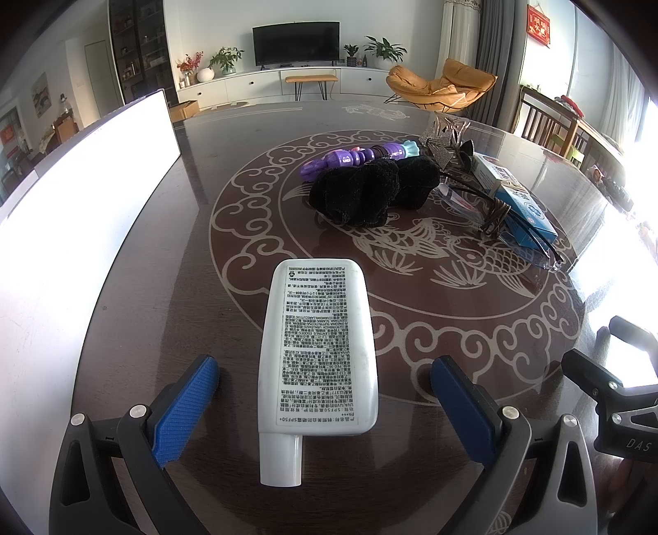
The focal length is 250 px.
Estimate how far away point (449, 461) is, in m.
0.09
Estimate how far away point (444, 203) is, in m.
0.20
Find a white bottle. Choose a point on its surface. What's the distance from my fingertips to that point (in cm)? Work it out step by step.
Where the fingertips would meet: at (322, 351), depth ~ 13.1 cm
White bottle: at (319, 350), depth ~ 10.5 cm
Ahead = object depth - fingertip depth = 10.5 - 13.1 = -2.6 cm
Right of the fingertips ~ -0.1 cm
Down from the fingertips ~ -0.7 cm
Distance = sqrt(ahead**2 + right**2 + down**2) = sqrt((-2.6)**2 + (-0.1)**2 + (-0.7)**2) = 2.7 cm
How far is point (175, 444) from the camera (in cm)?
6.3
